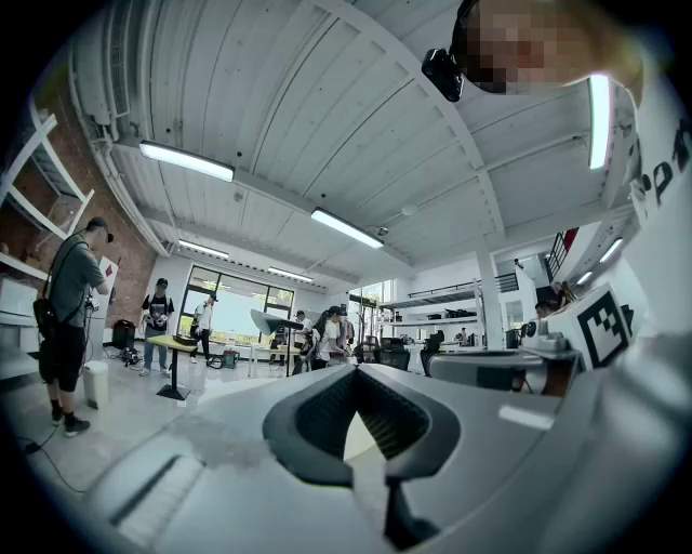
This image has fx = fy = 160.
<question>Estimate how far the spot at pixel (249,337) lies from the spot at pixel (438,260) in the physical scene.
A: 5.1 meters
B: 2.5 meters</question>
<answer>A: 5.1 meters</answer>
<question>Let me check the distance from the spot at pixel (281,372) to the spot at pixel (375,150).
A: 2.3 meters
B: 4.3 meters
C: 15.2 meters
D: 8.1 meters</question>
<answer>B: 4.3 meters</answer>
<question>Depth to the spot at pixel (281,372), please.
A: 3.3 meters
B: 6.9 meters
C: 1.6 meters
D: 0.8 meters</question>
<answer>A: 3.3 meters</answer>
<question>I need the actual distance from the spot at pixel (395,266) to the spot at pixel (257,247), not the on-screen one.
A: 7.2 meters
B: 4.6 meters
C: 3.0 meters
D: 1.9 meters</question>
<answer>C: 3.0 meters</answer>
